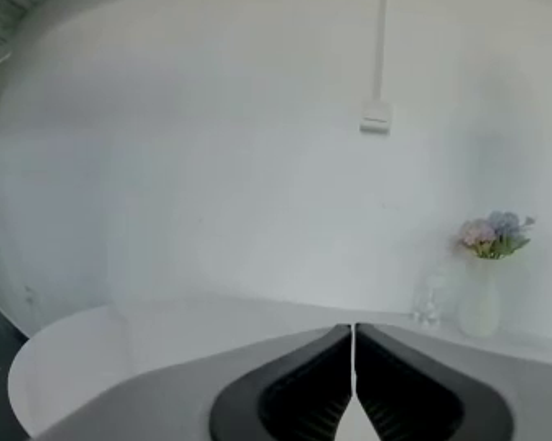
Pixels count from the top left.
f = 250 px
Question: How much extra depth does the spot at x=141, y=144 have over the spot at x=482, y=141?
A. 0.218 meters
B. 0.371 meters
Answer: B. 0.371 meters

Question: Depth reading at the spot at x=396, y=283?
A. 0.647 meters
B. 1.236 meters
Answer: A. 0.647 meters

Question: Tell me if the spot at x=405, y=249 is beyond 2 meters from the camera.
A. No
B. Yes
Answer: A. No

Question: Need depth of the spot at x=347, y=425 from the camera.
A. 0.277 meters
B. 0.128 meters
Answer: A. 0.277 meters

